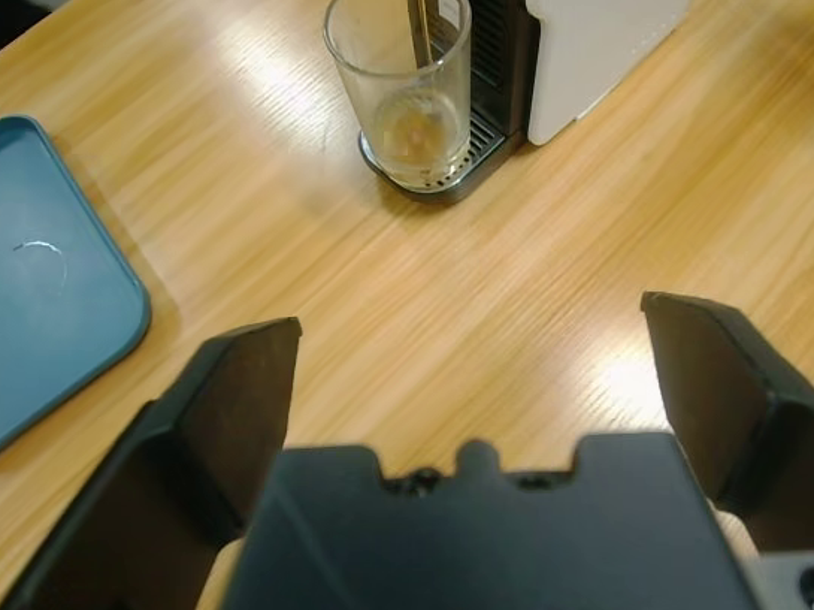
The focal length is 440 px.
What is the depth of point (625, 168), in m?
0.315
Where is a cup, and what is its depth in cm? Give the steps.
Location: (404, 79)
Opposite edges: (342, 78), (469, 78)
Size in the image = 469 - 342 = 127 px
Physical size ≈ 6.5 cm
Distance from the camera = focal length × physical size / size in the image = 440 × 6.5 / 127 = 22.5 cm
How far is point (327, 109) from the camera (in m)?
0.333
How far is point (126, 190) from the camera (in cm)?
31.7
